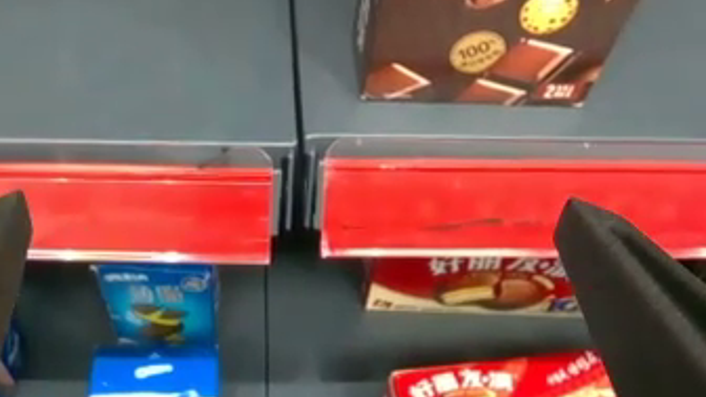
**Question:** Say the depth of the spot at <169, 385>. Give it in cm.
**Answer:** 49.8 centimeters.

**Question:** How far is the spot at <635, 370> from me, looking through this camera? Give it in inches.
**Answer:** 4.2 inches.

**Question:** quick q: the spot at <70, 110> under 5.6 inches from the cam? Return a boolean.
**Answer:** False

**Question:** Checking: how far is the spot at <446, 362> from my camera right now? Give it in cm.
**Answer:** 68.3 centimeters.

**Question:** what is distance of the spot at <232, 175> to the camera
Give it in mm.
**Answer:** 267 millimeters.

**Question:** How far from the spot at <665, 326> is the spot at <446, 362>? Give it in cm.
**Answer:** 60.2 centimeters.

